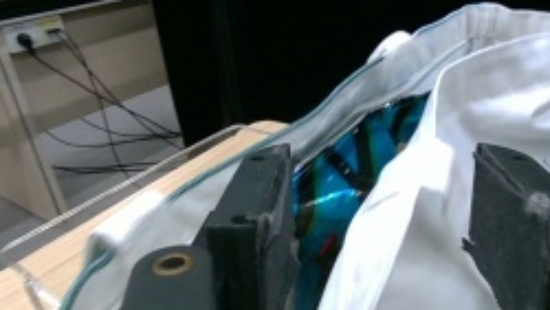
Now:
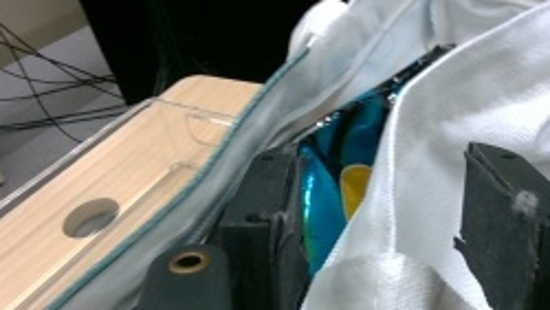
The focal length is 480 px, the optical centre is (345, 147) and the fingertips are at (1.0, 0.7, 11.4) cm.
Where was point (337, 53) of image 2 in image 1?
[401, 66]
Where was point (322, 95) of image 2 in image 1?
[388, 95]
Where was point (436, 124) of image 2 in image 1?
[465, 101]
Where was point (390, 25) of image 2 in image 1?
[438, 61]
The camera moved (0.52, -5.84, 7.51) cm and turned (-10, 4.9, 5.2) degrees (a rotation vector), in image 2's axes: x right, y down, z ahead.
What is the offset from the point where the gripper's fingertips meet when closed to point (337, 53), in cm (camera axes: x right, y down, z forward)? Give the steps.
Match in image 1: (401, 66)
Lens distortion: small
With the camera's turn undone = (401, 66) rotated by (10, -4.9, -5.2) degrees = (350, -26)
Parallax in y = -26 - 53 = -79 px
Pixels from centre = -26 - 147 = -173 px
Depth = (focal length · move down - pixels from centre · move ahead) / parallax = (480 · (-5.84) - (-173) · 7.51) / (-79) = (-2803.2 - (-1299.23)) / (-79) = -1503.97 / (-79) = 19.0 cm
Right of the camera = (x - centre x) · depth / focal length = (337 - 345) · 19.0 / 480 = -0.3 cm
Down from the camera = (y - centre y) · depth / focal length = (53 - 147) · 19.0 / 480 = -3.7 cm
Offset = (right, down, depth) - fingertips = (-0.3, -3.7, 19.0) - (1.0, 0.7, 11.4) = (-1.3, -4.4, 7.6) cm
If I closed now, would that point be between the fingertips? no
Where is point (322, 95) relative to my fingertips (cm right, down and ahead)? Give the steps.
Match in image 1: (388, 95)
Lens distortion: small
With the camera's turn undone = (388, 95) rotated by (10, -4.9, -5.2) degrees = (339, 6)
Parallax in y = 6 - 95 = -89 px
Pixels from centre = 6 - 147 = -141 px
Depth = (focal length · move down - pixels from centre · move ahead) / parallax = (480 · (-5.84) - (-141) · 7.51) / (-89) = (-2803.2 - (-1058.91)) / (-89) = -1744.29 / (-89) = 19.6 cm
Right of the camera = (x - centre x) · depth / focal length = (322 - 345) · 19.6 / 480 = -0.9 cm
Down from the camera = (y - centre y) · depth / focal length = (95 - 147) · 19.6 / 480 = -2.1 cm
Offset = (right, down, depth) - fingertips = (-0.9, -2.1, 19.6) - (1.0, 0.7, 11.4) = (-1.9, -2.8, 8.2) cm
If I closed now, would that point be between the fingertips? no
